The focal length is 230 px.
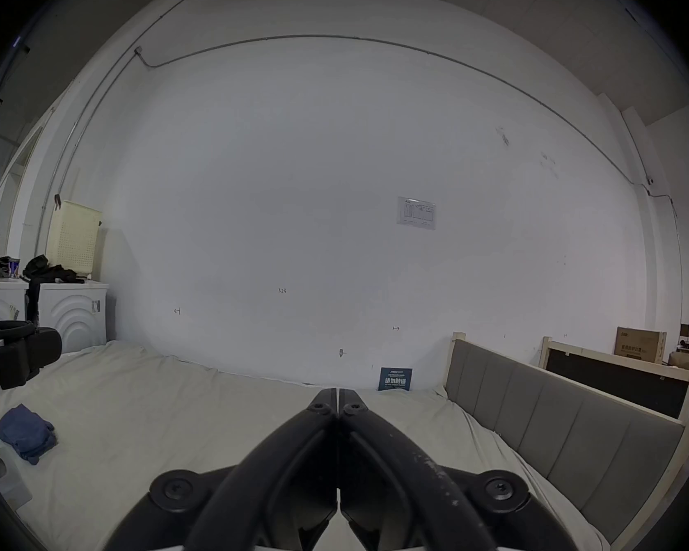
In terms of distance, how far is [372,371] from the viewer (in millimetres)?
1162

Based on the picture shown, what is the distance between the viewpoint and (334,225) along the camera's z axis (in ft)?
3.985

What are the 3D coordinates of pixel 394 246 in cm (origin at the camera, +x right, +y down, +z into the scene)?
(26.6, -15.5, 122.1)

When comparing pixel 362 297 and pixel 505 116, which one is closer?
pixel 362 297

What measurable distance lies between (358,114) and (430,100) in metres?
0.582

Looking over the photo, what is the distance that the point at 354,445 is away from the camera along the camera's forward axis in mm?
68

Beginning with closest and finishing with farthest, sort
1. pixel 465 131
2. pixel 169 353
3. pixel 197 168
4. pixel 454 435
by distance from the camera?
pixel 454 435 → pixel 169 353 → pixel 197 168 → pixel 465 131

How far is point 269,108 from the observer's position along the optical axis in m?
1.248

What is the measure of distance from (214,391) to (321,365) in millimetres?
558

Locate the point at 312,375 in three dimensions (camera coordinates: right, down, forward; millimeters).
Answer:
(-167, 526, 1144)

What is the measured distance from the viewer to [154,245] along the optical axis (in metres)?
1.162

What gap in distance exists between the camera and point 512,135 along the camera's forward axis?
4.405 feet

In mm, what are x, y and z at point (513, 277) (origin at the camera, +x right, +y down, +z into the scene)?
(1083, -1, 1243)

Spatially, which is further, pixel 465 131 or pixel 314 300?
pixel 465 131

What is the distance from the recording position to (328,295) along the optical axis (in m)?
1.185

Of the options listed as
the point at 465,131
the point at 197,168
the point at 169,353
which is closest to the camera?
the point at 169,353

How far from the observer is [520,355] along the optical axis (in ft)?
3.954

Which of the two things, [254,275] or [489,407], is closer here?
[489,407]

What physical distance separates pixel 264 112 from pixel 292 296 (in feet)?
3.995

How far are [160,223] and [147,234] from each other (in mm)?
133

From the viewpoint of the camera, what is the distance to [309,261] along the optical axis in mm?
1195

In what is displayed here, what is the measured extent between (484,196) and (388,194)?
0.654 metres

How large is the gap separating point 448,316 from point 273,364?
993 mm
